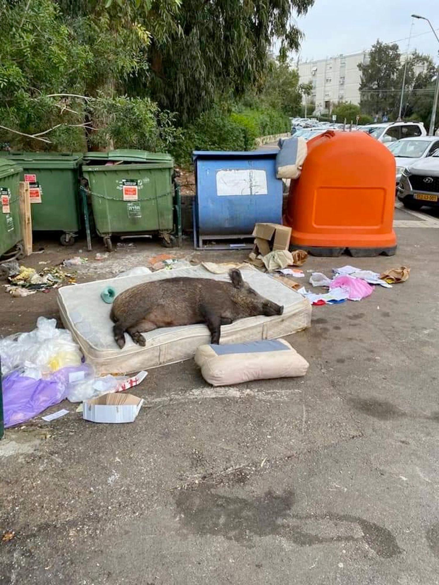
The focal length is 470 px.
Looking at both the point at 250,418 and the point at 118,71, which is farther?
the point at 118,71

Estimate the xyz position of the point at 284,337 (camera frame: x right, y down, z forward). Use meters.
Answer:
(0.62, 0.43, 4.47)

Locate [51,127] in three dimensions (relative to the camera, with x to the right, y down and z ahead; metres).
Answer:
(-3.09, -3.04, 8.66)

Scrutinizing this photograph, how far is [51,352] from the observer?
3693 millimetres

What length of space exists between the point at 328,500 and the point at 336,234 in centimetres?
511

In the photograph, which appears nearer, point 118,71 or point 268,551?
point 268,551

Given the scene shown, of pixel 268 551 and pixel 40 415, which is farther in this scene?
pixel 40 415

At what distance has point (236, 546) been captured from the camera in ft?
7.29

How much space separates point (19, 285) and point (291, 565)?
4.74 metres

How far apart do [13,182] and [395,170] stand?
17.8 feet

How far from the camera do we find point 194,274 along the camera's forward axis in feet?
17.1

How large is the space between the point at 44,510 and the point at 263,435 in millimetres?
1359

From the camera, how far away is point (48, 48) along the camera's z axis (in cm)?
647

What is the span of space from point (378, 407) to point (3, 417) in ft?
8.36

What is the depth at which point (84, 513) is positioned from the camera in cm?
240

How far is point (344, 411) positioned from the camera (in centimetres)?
334

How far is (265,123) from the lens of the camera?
120 ft

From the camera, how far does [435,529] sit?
2.33 m

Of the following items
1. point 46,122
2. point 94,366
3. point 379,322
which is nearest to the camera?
point 94,366

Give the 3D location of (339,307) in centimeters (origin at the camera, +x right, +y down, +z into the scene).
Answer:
(134, 17, 527)

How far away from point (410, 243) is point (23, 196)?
636 centimetres

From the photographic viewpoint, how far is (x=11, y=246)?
6438 mm

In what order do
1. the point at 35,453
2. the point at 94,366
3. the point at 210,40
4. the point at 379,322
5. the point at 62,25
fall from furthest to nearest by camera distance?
the point at 210,40 → the point at 62,25 → the point at 379,322 → the point at 94,366 → the point at 35,453
